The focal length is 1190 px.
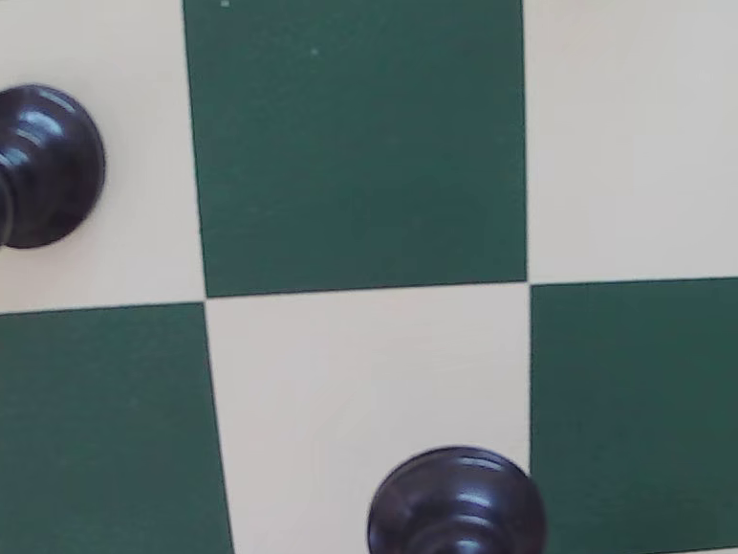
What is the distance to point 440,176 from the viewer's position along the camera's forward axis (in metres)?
0.131

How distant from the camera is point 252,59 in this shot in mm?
127

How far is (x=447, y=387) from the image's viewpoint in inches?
5.46

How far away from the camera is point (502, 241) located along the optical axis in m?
0.133

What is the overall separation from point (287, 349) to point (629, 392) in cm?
4.1

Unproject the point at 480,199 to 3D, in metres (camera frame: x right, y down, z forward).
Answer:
(0.012, -0.009, 0.132)

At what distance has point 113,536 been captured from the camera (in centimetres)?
14.6

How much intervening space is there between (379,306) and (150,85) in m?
0.037

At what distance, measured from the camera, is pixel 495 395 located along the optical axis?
139mm

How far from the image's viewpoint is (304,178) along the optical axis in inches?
5.18

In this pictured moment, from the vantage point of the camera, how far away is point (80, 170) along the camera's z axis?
0.127m

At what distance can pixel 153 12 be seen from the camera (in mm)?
126

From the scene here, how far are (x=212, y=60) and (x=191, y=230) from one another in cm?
2.0

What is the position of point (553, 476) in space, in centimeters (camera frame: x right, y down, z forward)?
(2.2, 2.4, 14.2)

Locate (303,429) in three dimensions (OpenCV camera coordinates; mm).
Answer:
(-8, 18, 141)

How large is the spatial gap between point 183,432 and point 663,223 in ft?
0.204
